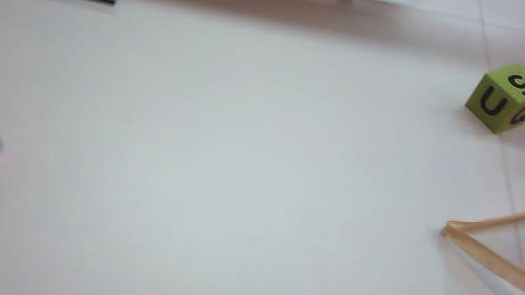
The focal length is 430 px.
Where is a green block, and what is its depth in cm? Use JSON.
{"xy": [497, 99], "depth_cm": 48.4}
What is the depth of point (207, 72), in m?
0.541
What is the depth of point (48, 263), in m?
0.380
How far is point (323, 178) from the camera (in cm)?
45.0
